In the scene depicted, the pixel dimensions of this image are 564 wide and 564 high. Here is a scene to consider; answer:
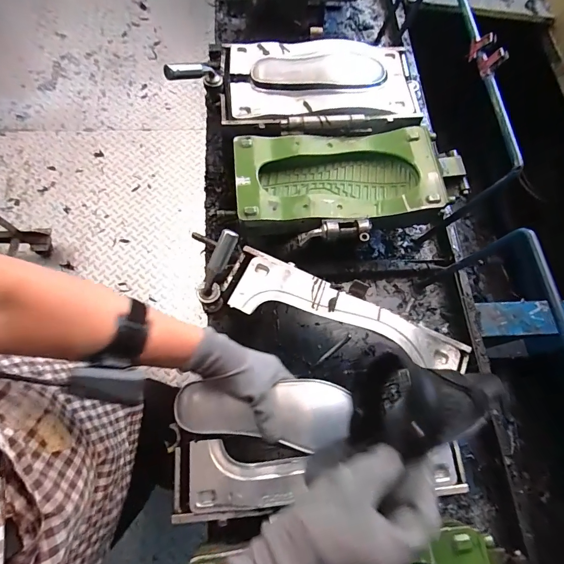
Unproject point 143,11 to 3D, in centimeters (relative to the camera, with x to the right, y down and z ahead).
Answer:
(-70.9, -138.8, 180.3)

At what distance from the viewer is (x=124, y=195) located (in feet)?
4.894

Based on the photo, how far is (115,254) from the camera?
139.5 centimetres

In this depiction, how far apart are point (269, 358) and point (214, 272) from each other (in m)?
0.149

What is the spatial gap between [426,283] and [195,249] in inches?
38.57

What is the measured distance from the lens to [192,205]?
1.490 m

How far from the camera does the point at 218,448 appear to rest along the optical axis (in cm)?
44.8

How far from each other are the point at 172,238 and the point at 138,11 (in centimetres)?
130.9

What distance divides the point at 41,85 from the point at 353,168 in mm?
1787

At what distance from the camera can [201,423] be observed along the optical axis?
448mm

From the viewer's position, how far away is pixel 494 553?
44.3 centimetres

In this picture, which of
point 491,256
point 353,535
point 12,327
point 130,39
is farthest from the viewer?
point 130,39

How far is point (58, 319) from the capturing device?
1.047ft

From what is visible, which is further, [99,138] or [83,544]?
[99,138]

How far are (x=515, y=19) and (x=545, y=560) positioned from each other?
1.634 metres

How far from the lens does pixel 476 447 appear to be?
601 millimetres

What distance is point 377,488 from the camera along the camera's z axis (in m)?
0.287

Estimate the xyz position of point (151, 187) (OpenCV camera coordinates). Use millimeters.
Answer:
(-566, -411, 1524)

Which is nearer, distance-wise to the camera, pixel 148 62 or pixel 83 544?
pixel 83 544

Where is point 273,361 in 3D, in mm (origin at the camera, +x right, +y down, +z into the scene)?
(-11, 107, 474)

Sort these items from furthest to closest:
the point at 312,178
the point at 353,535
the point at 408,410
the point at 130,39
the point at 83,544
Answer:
the point at 130,39 > the point at 312,178 > the point at 83,544 > the point at 408,410 > the point at 353,535

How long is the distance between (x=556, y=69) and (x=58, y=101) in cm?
198.7

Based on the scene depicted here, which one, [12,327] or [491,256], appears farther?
[491,256]
